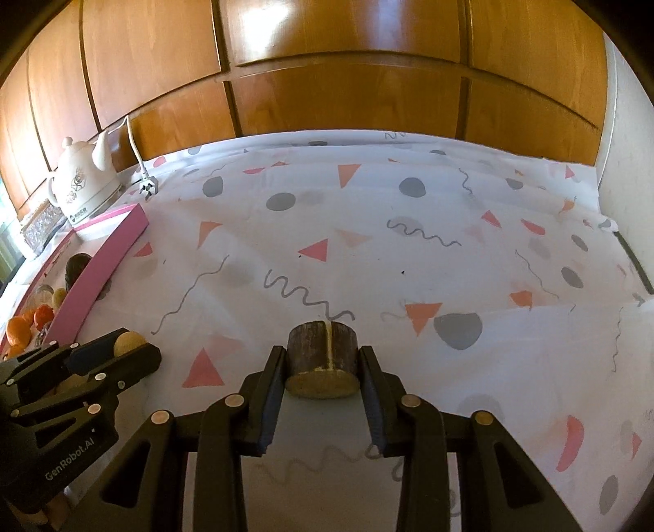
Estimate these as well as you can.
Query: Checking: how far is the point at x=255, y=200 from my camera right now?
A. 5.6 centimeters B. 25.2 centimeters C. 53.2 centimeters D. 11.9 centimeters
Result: B
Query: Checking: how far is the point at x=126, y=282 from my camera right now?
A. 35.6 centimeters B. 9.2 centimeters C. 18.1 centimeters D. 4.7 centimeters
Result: C
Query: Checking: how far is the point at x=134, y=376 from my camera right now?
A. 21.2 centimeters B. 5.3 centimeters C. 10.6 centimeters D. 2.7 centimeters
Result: C
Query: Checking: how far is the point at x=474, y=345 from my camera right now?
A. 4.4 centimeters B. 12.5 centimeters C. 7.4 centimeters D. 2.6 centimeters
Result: B
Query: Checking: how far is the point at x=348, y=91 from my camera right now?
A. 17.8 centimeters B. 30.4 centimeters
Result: B
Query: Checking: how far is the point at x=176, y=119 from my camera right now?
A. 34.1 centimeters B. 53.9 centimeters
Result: A
